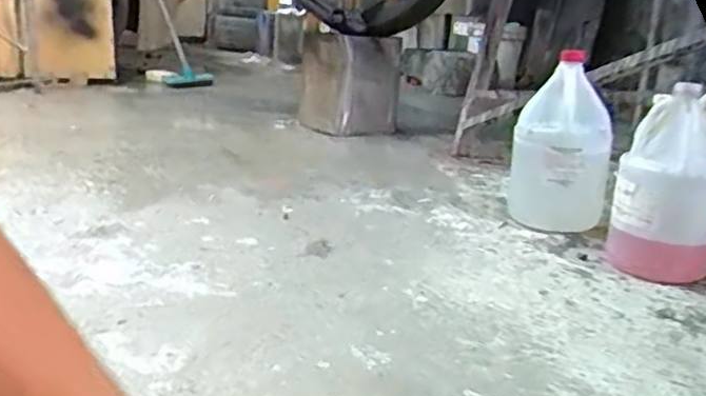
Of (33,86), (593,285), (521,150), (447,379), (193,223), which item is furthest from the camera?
(33,86)

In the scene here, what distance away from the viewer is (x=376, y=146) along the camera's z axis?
1.906m

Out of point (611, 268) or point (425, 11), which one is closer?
point (611, 268)

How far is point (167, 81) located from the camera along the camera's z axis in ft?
9.298

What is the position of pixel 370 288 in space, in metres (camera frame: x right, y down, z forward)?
(0.024, 0.123, 0.928)

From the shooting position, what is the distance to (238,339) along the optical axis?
0.751 m

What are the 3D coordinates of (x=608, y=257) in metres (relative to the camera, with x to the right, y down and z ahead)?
(0.403, 0.094, 1.073)

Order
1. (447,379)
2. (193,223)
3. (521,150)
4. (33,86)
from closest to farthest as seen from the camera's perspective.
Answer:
(447,379)
(193,223)
(521,150)
(33,86)

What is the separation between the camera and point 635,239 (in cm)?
102.4

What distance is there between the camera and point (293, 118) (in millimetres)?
2215

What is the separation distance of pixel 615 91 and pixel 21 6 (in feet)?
6.439

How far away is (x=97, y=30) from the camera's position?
2481 mm

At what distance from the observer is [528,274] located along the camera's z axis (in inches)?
40.03

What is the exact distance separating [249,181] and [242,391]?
81.5 centimetres

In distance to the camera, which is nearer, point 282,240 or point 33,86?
point 282,240

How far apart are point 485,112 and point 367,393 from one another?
3.784 ft

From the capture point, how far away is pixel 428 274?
99.1 cm

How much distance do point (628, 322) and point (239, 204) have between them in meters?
0.704

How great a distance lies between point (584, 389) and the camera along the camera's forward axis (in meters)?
0.709

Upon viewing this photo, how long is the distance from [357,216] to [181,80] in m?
1.817

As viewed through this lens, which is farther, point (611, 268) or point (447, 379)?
point (611, 268)

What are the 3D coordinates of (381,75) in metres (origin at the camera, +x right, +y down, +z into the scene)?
(0.084, -0.359, 1.980)

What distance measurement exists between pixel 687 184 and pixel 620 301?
0.618 feet
